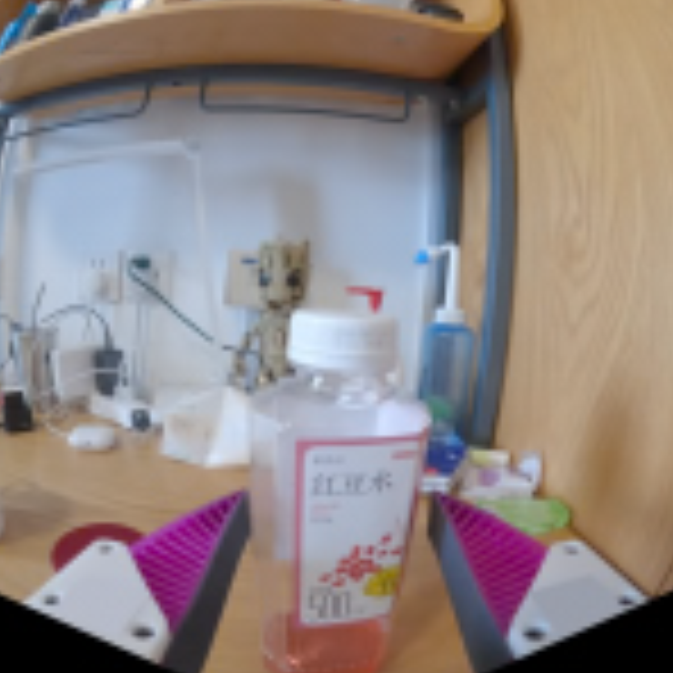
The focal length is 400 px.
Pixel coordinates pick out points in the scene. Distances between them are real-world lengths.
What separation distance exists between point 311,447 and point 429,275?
53.5cm

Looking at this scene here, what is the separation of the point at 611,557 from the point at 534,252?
12.62 inches

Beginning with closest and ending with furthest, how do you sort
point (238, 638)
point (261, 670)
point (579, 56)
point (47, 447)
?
1. point (261, 670)
2. point (238, 638)
3. point (579, 56)
4. point (47, 447)

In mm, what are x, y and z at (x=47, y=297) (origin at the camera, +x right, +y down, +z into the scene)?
(-499, -68, 552)

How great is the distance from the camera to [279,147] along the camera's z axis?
1.881ft

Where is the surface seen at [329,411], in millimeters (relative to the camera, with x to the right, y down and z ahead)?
(-2, 24, 125)

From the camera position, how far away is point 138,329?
0.580 metres

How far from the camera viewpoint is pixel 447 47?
375 mm

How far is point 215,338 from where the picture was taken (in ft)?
1.902

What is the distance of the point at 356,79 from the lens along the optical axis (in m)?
0.462

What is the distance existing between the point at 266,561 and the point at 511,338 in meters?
0.394

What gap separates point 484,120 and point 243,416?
0.504m

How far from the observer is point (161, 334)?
0.586m

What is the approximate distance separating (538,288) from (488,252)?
8.0 centimetres

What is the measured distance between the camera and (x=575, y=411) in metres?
0.316

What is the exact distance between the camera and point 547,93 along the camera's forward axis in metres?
0.327

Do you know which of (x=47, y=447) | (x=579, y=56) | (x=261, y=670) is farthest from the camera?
(x=47, y=447)

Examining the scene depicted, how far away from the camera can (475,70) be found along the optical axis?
0.427 metres

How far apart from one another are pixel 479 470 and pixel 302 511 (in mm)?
323

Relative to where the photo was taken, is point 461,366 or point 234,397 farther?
point 461,366

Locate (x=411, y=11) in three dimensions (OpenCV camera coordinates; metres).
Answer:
(0.085, -0.364, 0.325)

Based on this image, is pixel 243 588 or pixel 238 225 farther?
pixel 238 225

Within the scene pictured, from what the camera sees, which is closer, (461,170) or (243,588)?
(243,588)
